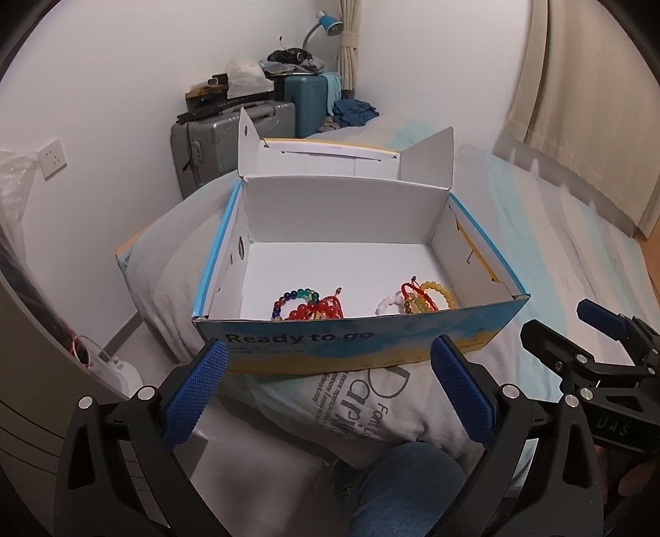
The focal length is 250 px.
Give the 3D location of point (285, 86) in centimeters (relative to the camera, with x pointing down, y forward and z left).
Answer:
(-76.9, 84.3, 17.8)

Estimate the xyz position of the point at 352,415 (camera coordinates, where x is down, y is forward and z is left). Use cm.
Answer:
(17.2, 26.7, -2.9)

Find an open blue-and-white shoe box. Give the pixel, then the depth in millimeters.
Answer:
(355, 343), 221 millimeters

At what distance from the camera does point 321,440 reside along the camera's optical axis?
0.380 m

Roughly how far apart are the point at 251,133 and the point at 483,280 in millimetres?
460

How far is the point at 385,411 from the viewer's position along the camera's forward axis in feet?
0.846

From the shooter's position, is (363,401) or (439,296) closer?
(363,401)

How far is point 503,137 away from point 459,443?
1392mm

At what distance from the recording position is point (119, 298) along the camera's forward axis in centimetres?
71.9

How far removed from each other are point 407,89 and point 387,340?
134.9 cm

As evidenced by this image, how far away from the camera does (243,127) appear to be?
33.7 centimetres

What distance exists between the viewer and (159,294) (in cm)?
35.1

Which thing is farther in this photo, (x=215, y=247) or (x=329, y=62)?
(x=329, y=62)

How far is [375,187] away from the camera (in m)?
0.364

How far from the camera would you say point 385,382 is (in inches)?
10.75

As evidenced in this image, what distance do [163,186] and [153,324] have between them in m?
0.641

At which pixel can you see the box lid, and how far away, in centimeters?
[330, 158], 55.2 centimeters

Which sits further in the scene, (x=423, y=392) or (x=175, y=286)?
(x=175, y=286)

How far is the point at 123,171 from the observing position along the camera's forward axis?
0.578 m
